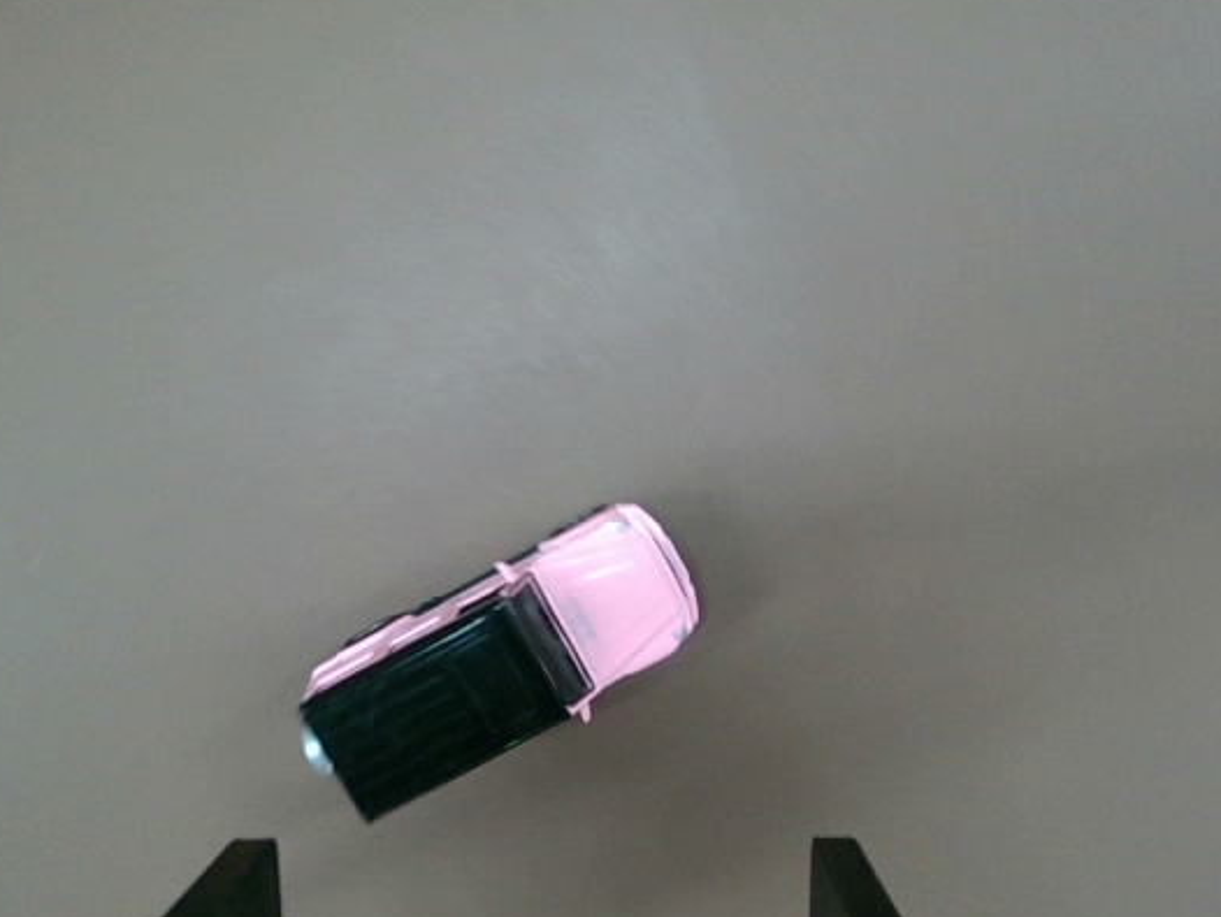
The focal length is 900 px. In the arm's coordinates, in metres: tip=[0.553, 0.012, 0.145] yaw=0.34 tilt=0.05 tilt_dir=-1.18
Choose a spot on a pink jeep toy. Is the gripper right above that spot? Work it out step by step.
Pink jeep toy: pixel (504, 665)
Going straight down, the gripper lands at: (569, 669)
Error right in the image ≈ -0.018 m
Error up in the image ≈ 0.005 m
Image right, in the arm's axes = (cos(yaw), sin(yaw)) = (cos(0.34), sin(0.34)) = (0.943, 0.333)
Image up, in the arm's axes = (-sin(yaw), cos(yaw)) = (-0.333, 0.943)
Move = error right × image right + error up × image up = -0.018 × (0.943, 0.333) + 0.005 × (-0.333, 0.943) = (-0.019, -0.001) m
Goal = tip + move = (0.553, 0.012) + (-0.019, -0.001) = (0.534, 0.011) m
Length of the move = √((-0.019)² + (-0.001)²) = 0.019 m
Lined up (within 0.02 m)? 0.019 < 0.02, so yes
